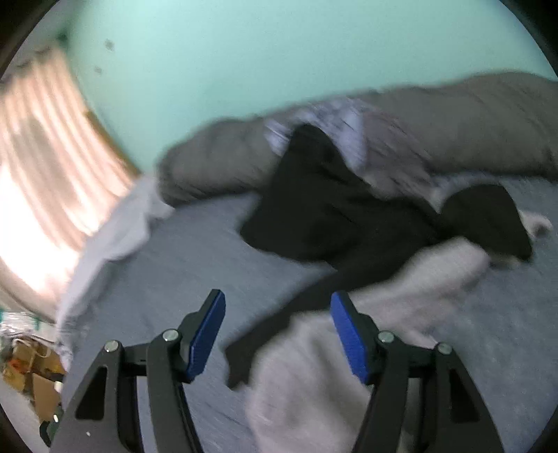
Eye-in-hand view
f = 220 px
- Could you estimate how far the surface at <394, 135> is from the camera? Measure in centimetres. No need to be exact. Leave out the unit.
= 37
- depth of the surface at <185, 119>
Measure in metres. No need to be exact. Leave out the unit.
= 0.93
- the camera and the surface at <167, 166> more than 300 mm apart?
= Yes
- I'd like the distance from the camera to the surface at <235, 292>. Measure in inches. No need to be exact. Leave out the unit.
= 17
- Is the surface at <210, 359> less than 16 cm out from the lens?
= No
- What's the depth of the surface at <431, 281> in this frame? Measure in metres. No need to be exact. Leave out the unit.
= 0.19
